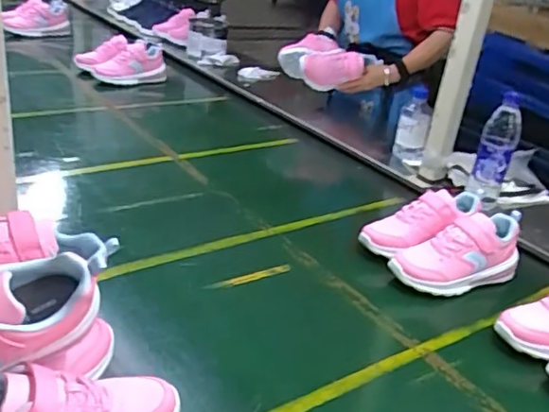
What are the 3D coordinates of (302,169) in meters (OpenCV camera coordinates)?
(0.074, -0.096, 1.547)

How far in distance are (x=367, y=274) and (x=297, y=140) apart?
23.53 inches

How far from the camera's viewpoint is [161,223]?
3.397 ft

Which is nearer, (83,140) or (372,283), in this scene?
(372,283)

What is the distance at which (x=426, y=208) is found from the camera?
1.017 metres

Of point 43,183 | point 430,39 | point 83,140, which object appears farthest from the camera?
point 430,39

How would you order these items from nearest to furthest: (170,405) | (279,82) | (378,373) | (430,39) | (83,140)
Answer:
(170,405)
(378,373)
(83,140)
(430,39)
(279,82)

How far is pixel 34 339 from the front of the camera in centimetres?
49.4

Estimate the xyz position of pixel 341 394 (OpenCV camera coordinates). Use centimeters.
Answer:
(8.1, 22.9, 71.2)

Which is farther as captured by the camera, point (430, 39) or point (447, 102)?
point (430, 39)

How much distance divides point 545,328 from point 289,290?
0.365 meters

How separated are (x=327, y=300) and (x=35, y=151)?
0.766 meters

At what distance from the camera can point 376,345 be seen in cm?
80.1

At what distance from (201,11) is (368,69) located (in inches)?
39.31

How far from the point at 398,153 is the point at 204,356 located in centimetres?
86.0

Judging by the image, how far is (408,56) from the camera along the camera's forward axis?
1678 millimetres

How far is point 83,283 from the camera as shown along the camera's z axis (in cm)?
51.2

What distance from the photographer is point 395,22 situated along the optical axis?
1732 mm

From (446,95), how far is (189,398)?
851 millimetres

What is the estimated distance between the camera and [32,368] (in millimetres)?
519

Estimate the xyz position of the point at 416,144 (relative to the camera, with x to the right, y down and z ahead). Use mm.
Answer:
(338, -148, 1400)

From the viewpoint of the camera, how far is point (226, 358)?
0.734 meters

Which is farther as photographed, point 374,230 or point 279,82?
point 279,82
